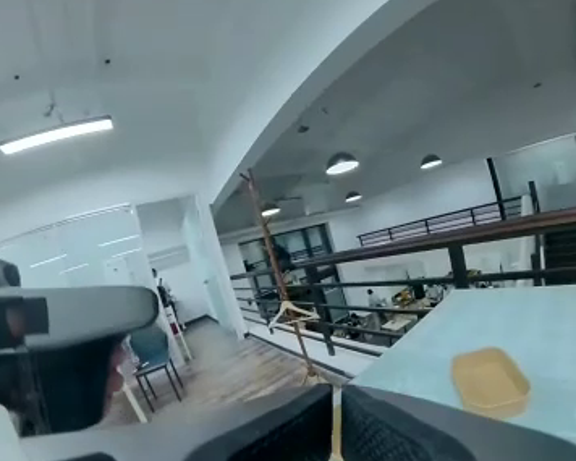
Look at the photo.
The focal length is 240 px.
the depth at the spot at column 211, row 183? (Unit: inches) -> Approximately 144.9 inches.
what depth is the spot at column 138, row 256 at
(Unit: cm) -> Approximately 328.3 centimeters.
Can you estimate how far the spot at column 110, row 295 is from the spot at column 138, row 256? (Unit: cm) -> Approximately 375.3 centimeters.
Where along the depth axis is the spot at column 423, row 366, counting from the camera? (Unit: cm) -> Approximately 45.0 centimeters.
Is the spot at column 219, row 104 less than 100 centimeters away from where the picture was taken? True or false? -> False.
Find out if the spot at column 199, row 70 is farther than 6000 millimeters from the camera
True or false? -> False.
